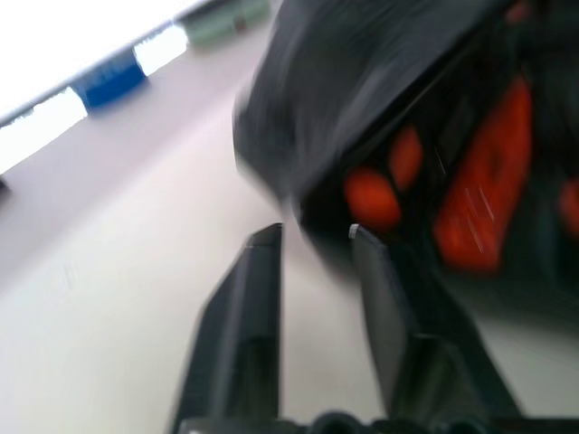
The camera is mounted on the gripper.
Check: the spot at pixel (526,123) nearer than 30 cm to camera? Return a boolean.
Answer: true
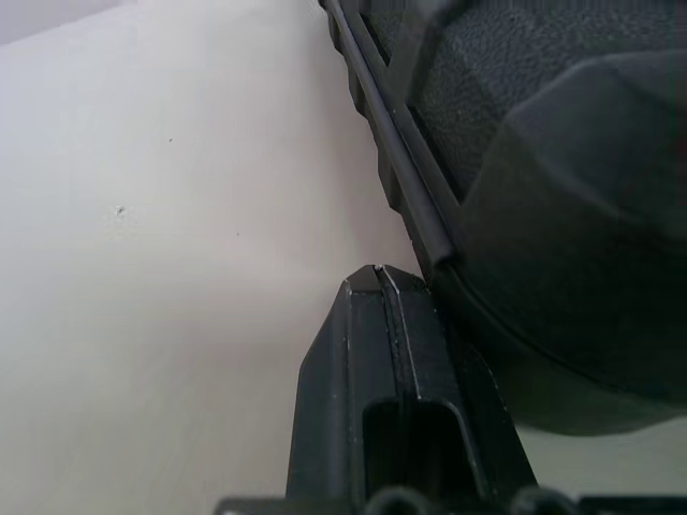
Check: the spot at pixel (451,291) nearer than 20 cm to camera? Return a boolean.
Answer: true
